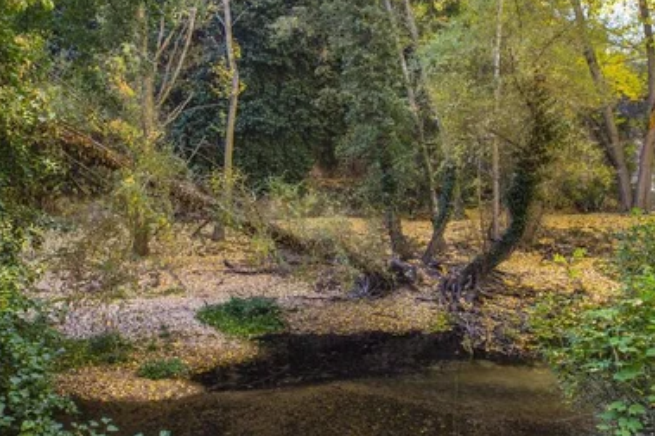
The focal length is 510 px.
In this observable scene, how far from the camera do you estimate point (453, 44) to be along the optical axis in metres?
10.6

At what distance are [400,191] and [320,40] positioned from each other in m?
7.09

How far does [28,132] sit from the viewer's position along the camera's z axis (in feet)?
17.9

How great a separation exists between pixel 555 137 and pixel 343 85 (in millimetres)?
5758

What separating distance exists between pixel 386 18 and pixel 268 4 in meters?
6.39

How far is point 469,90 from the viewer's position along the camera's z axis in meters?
10.1

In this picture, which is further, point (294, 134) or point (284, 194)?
point (294, 134)

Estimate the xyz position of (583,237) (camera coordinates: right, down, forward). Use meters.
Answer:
(7.02, 0.53, 14.52)

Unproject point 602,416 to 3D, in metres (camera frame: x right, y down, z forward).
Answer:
(1.33, 0.95, 2.59)

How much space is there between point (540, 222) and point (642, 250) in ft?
34.3

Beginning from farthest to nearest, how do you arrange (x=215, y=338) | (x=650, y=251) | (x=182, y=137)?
1. (x=182, y=137)
2. (x=215, y=338)
3. (x=650, y=251)

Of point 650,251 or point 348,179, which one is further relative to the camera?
point 348,179

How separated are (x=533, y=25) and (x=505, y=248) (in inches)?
165

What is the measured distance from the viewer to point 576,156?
401 inches

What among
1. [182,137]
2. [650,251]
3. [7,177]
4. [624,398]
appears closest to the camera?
[624,398]

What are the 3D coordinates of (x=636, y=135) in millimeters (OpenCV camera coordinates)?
(11887, -3190, 20263)

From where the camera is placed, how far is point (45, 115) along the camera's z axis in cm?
552

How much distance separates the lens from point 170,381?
6.93 metres

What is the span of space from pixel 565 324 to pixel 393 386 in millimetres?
3660

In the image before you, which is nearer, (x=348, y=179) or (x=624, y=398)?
(x=624, y=398)

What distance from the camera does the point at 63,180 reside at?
21.6ft

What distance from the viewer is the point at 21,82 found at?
474 cm

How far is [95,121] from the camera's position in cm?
759
